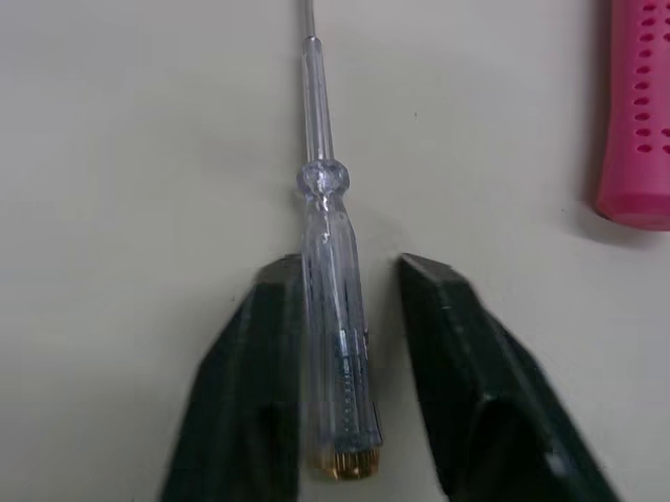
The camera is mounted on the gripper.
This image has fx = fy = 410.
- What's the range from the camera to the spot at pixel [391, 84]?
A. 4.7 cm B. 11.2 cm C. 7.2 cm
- B
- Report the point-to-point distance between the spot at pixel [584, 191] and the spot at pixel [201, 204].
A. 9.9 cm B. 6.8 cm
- A
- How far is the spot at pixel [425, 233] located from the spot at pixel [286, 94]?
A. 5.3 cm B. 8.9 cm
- A
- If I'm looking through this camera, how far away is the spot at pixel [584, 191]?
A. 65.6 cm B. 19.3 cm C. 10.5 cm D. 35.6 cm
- C
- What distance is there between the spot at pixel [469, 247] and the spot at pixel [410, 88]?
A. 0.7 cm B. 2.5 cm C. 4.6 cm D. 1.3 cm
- C
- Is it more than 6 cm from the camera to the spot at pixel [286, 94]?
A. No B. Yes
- B
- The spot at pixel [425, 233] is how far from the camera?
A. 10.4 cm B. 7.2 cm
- A
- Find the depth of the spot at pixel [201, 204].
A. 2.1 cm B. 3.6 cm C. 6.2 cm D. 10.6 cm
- D
